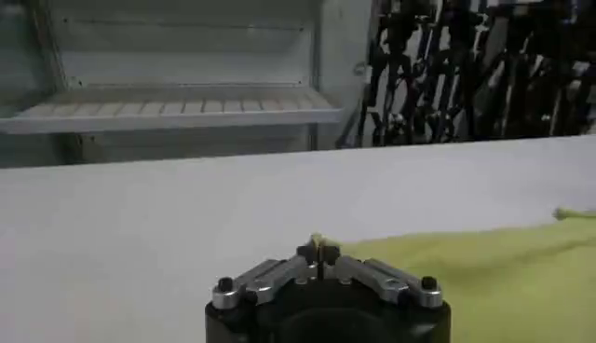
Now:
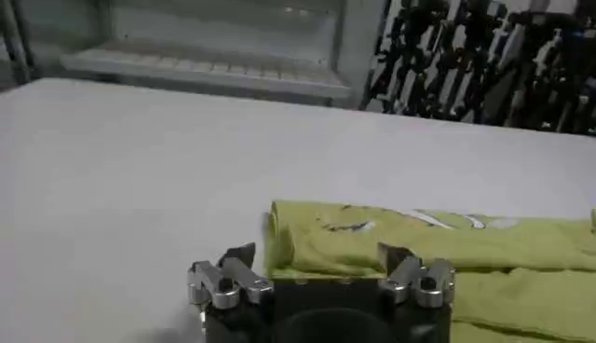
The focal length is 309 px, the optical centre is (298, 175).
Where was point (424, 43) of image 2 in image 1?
[411, 49]
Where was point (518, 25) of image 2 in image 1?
[498, 18]
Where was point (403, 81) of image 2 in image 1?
[394, 91]
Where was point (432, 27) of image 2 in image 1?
[419, 32]
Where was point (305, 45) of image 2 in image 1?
[282, 66]
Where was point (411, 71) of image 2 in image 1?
[400, 79]
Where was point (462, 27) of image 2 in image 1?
[446, 28]
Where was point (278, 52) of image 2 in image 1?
[254, 78]
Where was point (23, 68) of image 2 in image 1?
out of view
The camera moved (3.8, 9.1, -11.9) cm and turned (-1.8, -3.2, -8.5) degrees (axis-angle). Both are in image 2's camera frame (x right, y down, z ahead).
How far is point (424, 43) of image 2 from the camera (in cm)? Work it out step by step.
Same point in image 1: (411, 49)
Lens distortion: small
Without the rotation = (411, 49) rotated by (1.8, 3.2, 8.5) degrees = (452, 55)
Disparity in x = 452 - 424 = 28 px
Pixels from centre = 452 - 298 = 154 px
Depth = (focal length * move right - pixels from centre * move ahead) / disparity = (309 * 3.8 - 154 * (-11.9)) / 28 = (1174.2 - (-1832.6)) / 28 = 3006.8 / 28 = 107.4 cm
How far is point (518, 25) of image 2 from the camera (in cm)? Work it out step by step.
Same point in image 1: (498, 18)
Lens distortion: small
Without the rotation = (498, 18) rotated by (1.8, 3.2, 8.5) degrees = (550, 33)
Disparity in x = 550 - 518 = 32 px
Pixels from centre = 550 - 298 = 252 px
Depth = (focal length * move right - pixels from centre * move ahead) / disparity = (309 * 3.8 - 252 * (-11.9)) / 32 = (1174.2 - (-2998.8)) / 32 = 4173 / 32 = 130.4 cm
